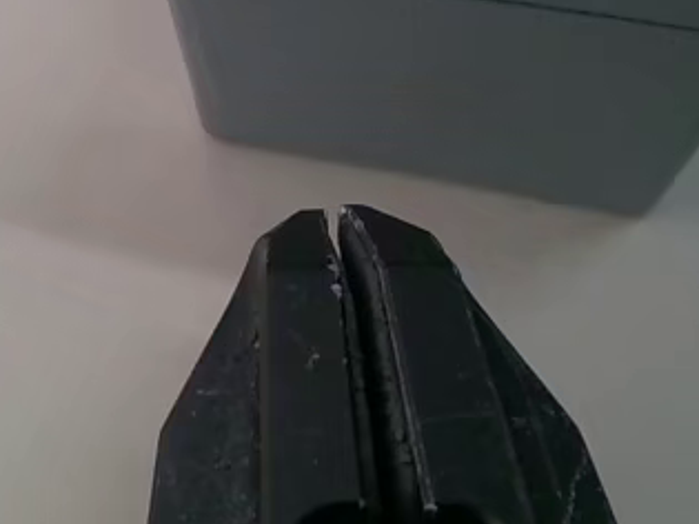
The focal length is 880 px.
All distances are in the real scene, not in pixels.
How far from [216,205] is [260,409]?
0.215 ft

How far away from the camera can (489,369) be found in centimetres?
6.8

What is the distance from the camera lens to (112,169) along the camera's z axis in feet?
0.412

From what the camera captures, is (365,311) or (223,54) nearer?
(365,311)

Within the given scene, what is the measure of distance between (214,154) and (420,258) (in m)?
0.055

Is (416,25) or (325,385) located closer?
(325,385)

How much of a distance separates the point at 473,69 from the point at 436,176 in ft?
0.086

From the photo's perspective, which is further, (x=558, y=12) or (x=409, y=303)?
(x=558, y=12)

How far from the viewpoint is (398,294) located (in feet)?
0.246

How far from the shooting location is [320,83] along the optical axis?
11.2cm

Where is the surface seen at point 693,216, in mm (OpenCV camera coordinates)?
(48, -7, 128)

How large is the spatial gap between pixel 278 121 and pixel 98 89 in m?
0.031

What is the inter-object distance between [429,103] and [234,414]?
5.9cm

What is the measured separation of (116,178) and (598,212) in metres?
0.070

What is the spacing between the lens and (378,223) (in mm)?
92

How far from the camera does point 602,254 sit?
0.127m

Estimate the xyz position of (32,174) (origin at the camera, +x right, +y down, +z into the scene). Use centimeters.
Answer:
(-4.7, -1.3, 12.4)

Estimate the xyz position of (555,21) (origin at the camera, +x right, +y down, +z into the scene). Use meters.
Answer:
(0.023, -0.026, 0.096)

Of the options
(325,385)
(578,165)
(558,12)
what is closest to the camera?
(325,385)

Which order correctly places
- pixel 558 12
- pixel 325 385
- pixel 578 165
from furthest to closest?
pixel 578 165 > pixel 558 12 > pixel 325 385

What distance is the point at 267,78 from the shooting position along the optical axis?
0.370 feet

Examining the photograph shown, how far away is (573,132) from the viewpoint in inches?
4.42

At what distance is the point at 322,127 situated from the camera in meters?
0.121
